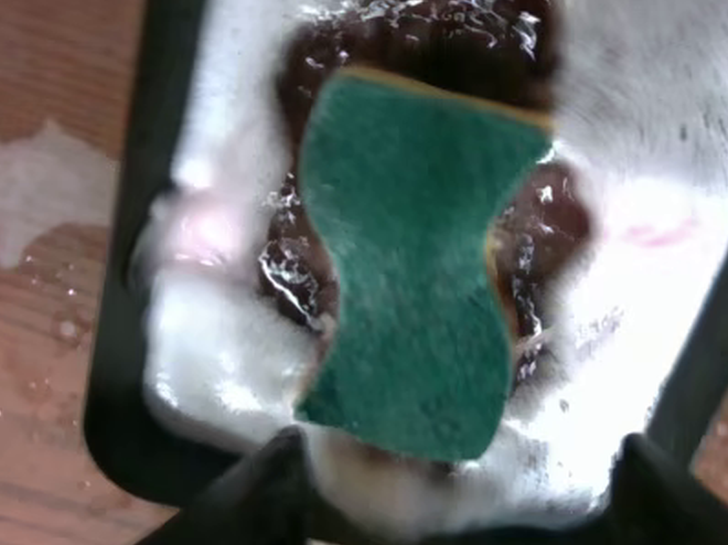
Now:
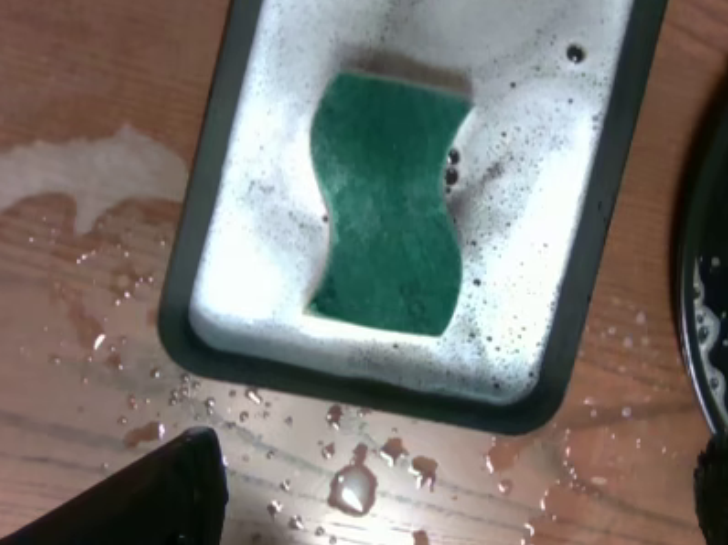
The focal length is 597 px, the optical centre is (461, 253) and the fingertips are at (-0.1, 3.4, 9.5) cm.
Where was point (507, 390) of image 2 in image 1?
[564, 514]
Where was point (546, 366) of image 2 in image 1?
[622, 493]
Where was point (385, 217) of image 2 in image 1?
[403, 308]
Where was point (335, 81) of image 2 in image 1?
[335, 91]
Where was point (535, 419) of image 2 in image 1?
out of view
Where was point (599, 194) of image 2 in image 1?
out of view
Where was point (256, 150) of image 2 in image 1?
[218, 180]
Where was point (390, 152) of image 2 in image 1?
[415, 213]
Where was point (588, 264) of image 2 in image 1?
[706, 378]
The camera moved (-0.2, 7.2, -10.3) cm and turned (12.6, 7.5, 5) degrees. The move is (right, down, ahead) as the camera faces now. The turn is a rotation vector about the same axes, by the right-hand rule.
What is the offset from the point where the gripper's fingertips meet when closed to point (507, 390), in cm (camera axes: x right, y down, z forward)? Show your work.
Match in image 1: (564, 514)
Lens distortion: small
Corrected for the turn = (564, 514) rotated by (-12.6, -7.5, -5) degrees = (524, 675)
Parallax in y = 675 - 390 = 285 px
Pixels from centre = 675 - 253 = 422 px
Depth = (focal length * move down - pixels from centre * move ahead) / parallax = (597 * 7.2 - 422 * (-10.3)) / 285 = (4298.4 - (-4346.6)) / 285 = 8645 / 285 = 30.3 cm
Right of the camera = (x - centre x) * depth / focal length = (507 - 461) * 30.3 / 597 = 2.3 cm
Down from the camera = (y - centre y) * depth / focal length = (390 - 253) * 30.3 / 597 = 7.0 cm
Offset = (right, down, depth) - fingertips = (2.3, 7.0, 30.3) - (-0.1, 3.4, 9.5) = (2.4, 3.6, 20.8) cm
Between the fingers? no
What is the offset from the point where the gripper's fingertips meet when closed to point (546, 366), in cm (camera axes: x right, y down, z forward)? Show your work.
Match in image 1: (622, 493)
Lens distortion: small
Corrected for the turn = (622, 493) rotated by (-12.6, -7.5, -5) degrees = (582, 639)
Parallax in y = 639 - 366 = 273 px
Pixels from centre = 639 - 253 = 386 px
Depth = (focal length * move down - pixels from centre * move ahead) / parallax = (597 * 7.2 - 386 * (-10.3)) / 273 = (4298.4 - (-3975.8)) / 273 = 8274.2 / 273 = 30.3 cm
Right of the camera = (x - centre x) * depth / focal length = (546 - 461) * 30.3 / 597 = 4.3 cm
Down from the camera = (y - centre y) * depth / focal length = (366 - 253) * 30.3 / 597 = 5.7 cm
Offset = (right, down, depth) - fingertips = (4.3, 5.7, 30.3) - (-0.1, 3.4, 9.5) = (4.4, 2.3, 20.8) cm
Between the fingers? no
